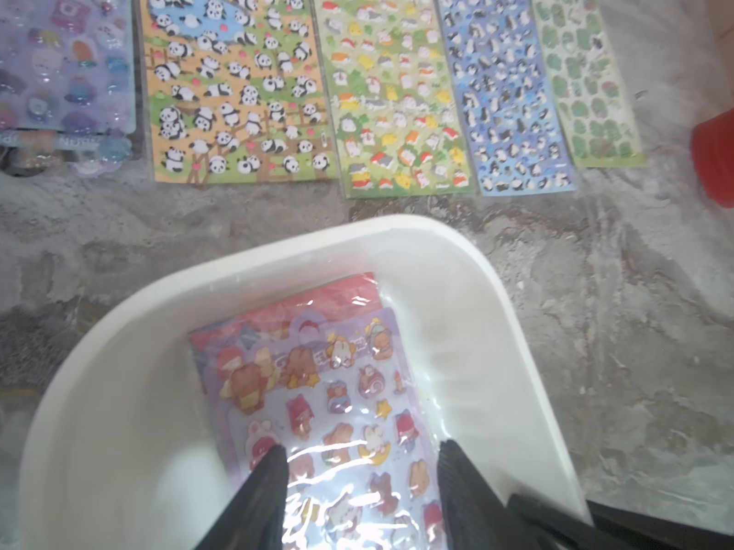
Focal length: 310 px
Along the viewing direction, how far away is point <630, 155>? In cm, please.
28.2
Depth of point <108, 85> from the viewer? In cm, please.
15.5
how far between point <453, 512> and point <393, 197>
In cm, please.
15.8
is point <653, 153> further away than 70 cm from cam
Nope
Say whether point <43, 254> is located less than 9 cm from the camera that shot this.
Nope
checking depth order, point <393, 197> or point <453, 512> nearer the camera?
point <453, 512>
